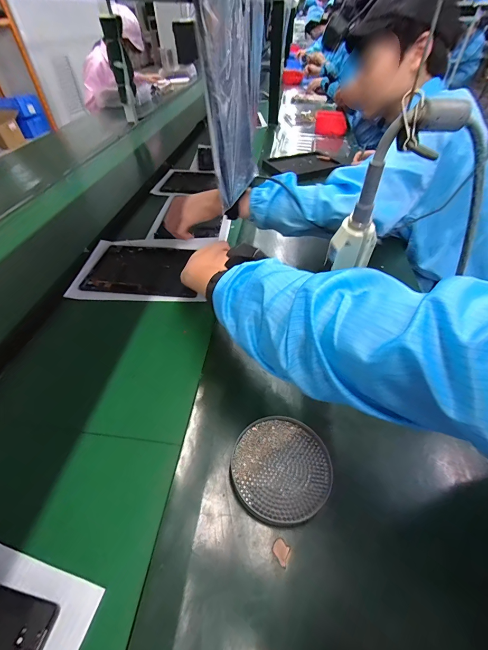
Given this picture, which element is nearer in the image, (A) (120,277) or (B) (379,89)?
(A) (120,277)

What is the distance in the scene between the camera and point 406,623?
32.1 cm

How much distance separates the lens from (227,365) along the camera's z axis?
448mm

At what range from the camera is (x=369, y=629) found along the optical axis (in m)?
0.315

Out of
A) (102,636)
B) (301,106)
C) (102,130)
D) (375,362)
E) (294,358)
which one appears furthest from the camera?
(102,130)

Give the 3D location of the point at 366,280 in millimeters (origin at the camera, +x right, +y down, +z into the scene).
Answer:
(106, -39, 254)

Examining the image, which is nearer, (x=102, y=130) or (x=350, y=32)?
(x=350, y=32)

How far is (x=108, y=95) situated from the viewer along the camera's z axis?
179.8cm

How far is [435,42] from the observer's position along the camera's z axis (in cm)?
61.8

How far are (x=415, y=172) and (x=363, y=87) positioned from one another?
16.01 inches

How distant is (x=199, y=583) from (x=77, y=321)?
1.414 feet

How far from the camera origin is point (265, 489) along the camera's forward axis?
13.01 inches

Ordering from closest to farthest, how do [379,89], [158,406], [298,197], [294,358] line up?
[294,358] < [158,406] < [298,197] < [379,89]

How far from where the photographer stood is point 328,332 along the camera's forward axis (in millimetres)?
233

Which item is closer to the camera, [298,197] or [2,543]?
[2,543]

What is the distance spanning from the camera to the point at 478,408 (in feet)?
0.532

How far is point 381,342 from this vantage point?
203 mm

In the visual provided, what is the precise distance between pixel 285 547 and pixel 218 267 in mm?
364

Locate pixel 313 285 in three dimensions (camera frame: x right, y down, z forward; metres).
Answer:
(0.058, -0.033, 0.246)

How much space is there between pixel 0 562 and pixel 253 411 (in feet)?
0.998

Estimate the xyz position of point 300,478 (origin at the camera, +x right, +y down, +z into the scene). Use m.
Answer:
(0.065, 0.178, 0.340)

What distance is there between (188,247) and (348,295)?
500 mm
